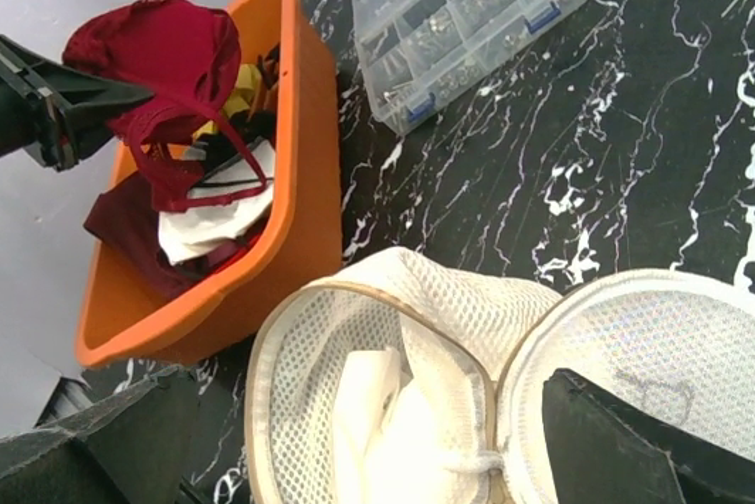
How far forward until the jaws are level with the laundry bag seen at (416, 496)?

Roughly 1.6 inches.

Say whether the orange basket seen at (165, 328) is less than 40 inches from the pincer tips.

Yes.

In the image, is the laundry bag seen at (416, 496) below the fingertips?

Yes.

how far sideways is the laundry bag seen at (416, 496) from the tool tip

Close to 0.7 inches to the right.

